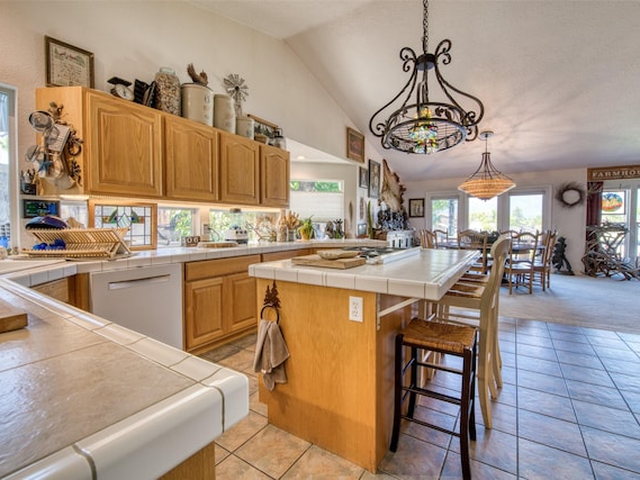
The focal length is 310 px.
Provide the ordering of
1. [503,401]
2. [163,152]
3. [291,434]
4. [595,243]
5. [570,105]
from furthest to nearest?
[595,243]
[570,105]
[163,152]
[503,401]
[291,434]

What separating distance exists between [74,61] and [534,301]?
5770 mm

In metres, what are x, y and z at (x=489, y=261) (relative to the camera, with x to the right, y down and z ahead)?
(3.09, 0.39, 5.70)

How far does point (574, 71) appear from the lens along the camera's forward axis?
3857 millimetres

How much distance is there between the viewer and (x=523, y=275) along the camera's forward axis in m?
5.79

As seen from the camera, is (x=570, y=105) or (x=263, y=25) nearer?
(x=263, y=25)

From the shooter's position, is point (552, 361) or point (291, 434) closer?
point (291, 434)

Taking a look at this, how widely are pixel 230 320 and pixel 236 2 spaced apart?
3.18m

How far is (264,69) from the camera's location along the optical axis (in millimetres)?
3831

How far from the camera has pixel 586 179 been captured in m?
6.62

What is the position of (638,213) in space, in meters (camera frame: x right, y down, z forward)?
(6.61, -0.56, 6.51)

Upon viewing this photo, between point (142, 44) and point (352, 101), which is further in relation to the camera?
point (352, 101)

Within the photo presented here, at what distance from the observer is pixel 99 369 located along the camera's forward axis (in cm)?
50

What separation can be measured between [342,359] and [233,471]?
0.73m

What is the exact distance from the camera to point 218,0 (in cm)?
312

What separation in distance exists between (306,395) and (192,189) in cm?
202

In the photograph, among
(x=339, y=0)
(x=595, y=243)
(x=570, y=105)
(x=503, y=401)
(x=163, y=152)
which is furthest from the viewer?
(x=595, y=243)

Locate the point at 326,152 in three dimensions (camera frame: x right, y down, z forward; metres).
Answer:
(0.10, -1.36, 4.86)

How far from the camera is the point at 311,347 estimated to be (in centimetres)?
163

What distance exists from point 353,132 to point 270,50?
80.8 inches

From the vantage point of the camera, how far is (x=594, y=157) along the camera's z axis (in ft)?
20.0

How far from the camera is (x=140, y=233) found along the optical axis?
282 centimetres

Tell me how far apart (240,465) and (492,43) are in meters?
4.64
